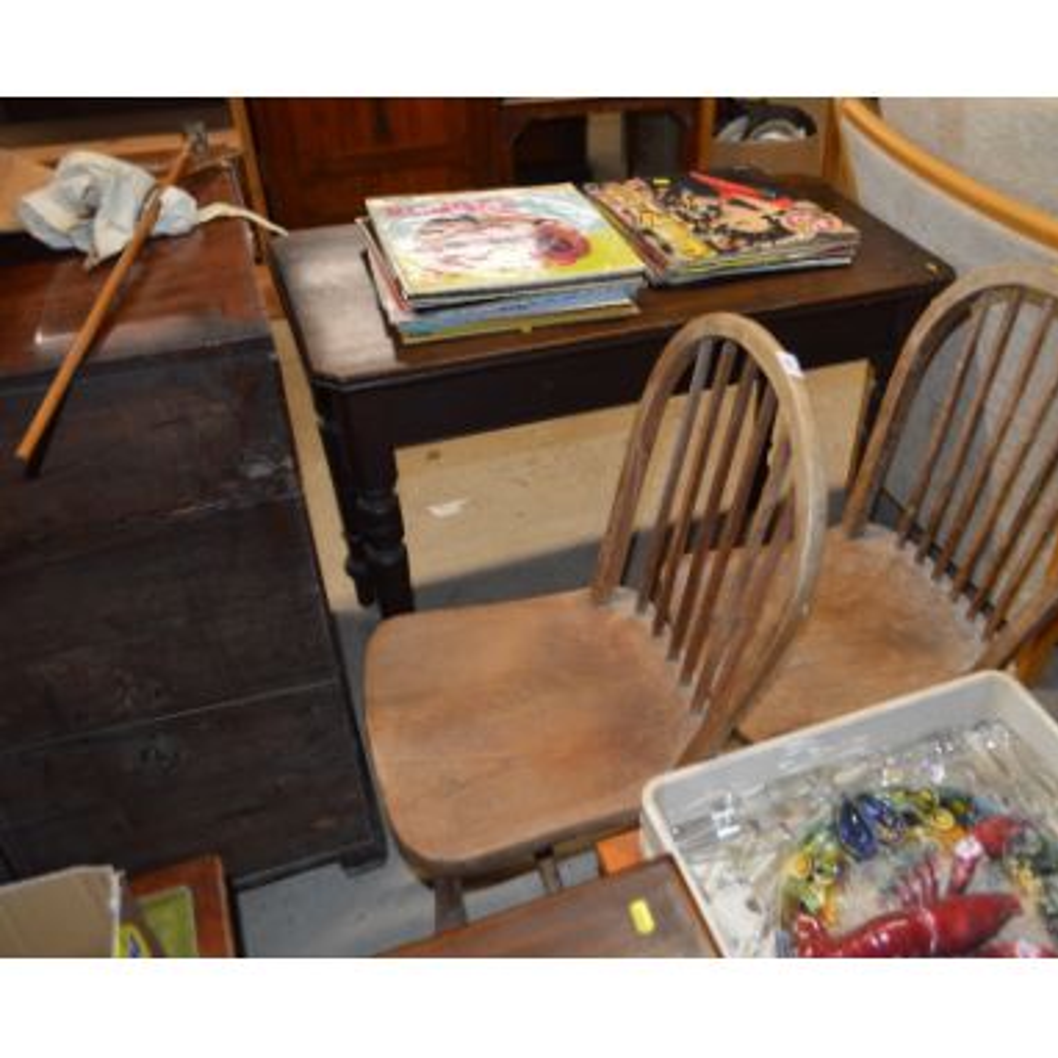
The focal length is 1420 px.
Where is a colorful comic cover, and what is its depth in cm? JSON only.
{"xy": [497, 242], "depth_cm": 211.7}
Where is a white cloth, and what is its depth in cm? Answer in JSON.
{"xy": [109, 206], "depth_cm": 181.9}
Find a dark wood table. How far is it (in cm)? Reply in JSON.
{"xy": [544, 361], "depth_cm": 206.6}
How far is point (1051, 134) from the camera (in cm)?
211.3
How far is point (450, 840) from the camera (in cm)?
171.7
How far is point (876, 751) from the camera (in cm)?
155.3
